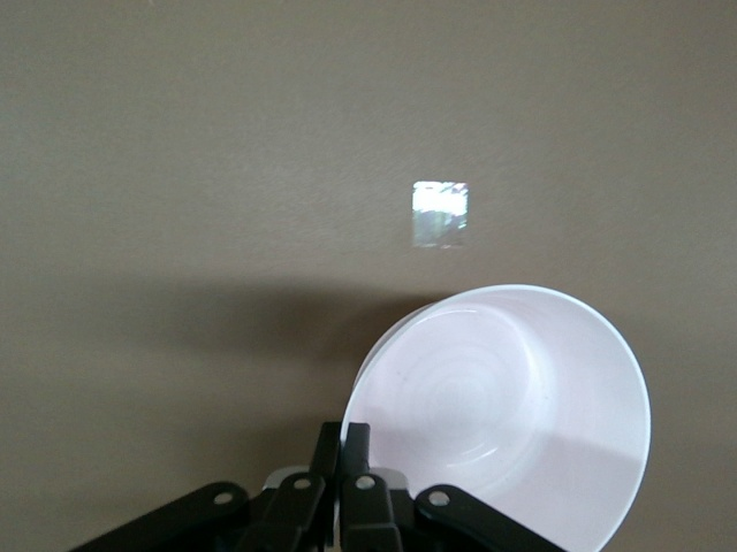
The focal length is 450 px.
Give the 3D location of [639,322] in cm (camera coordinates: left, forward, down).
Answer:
(-13.3, 22.1, 2.1)

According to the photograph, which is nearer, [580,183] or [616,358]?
[616,358]

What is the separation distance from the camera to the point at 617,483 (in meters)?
0.165

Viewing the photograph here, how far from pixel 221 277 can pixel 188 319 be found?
25 millimetres

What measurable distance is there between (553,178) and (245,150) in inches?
5.69

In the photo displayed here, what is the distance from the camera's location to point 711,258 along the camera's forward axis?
22.0cm

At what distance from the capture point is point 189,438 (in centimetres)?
21.1

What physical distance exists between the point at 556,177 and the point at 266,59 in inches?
5.72

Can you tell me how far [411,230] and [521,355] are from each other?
7.5cm

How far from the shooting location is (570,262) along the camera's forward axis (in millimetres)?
216

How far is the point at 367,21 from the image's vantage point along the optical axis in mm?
200

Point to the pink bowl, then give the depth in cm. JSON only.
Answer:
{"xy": [507, 403], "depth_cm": 19.8}

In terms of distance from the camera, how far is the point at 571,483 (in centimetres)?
17.7

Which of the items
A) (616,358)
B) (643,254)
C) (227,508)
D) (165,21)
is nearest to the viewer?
(227,508)

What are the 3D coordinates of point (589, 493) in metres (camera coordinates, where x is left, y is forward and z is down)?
(-0.084, 0.171, 0.082)

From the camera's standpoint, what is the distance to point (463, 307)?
0.189m

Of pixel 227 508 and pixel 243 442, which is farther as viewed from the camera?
pixel 243 442

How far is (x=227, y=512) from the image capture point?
0.342ft
